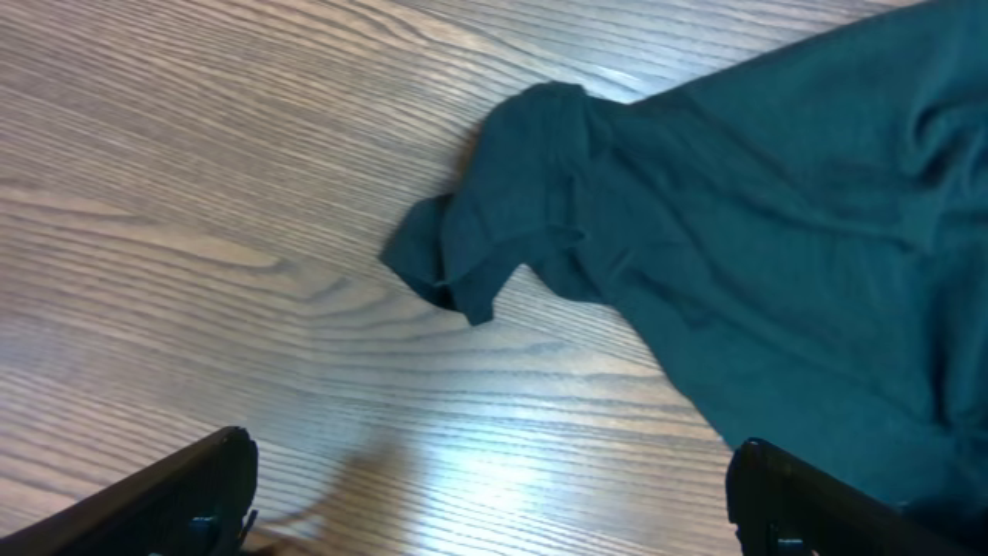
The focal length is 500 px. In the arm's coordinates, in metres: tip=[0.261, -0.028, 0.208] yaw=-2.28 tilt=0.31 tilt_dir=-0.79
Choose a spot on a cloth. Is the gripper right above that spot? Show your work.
Cloth: at (752, 207)
Going straight down, the gripper lands at: (485, 293)
Error right in the picture ~ 0.160 m
Error up in the picture ~ 0.047 m
Picture right, in the arm's axes = (cos(yaw), sin(yaw)) = (cos(-2.28), sin(-2.28)) = (-0.651, -0.759)
Picture up, in the arm's axes = (-sin(yaw), cos(yaw)) = (0.759, -0.651)
Move = error right * picture right + error up * picture up = 0.160 * (-0.651, -0.759) + 0.047 * (0.759, -0.651) = (-0.068, -0.152) m
Goal = tip + move = (0.261, -0.028) + (-0.068, -0.152) = (0.193, -0.180) m
Distance to move = sqrt((-0.068)**2 + (-0.152)**2) = 0.167 m
Lined up (within 0.02 m)? 0.167 >= 0.02, so no
